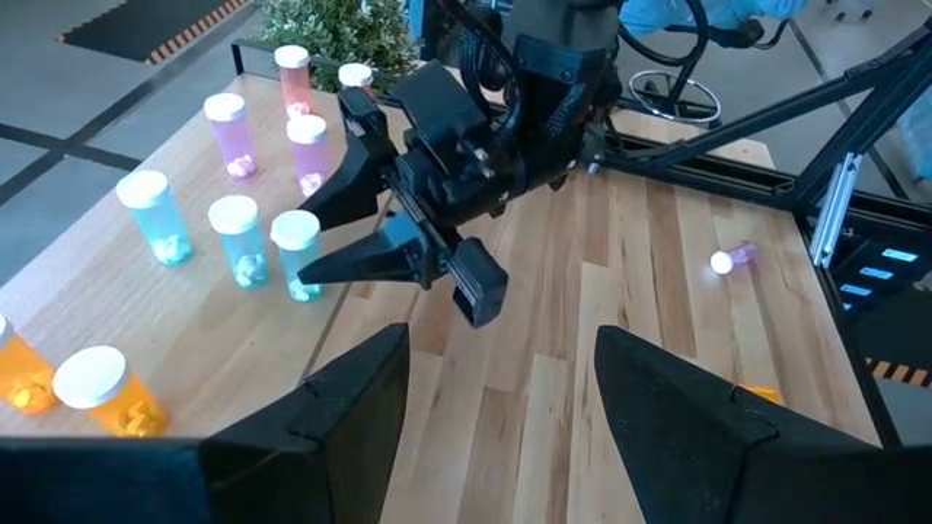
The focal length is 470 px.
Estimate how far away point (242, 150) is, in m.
0.371
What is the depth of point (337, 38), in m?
0.528
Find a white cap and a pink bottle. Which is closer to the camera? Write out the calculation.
White cap: at (92, 376), depth ≈ 20.3 cm
Pink bottle: at (224, 106), depth ≈ 34.2 cm
Compare the depths: 20.3 < 34.2
Closer: white cap
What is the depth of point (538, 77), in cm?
25.6
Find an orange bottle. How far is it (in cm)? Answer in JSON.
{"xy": [26, 371], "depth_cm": 23.4}
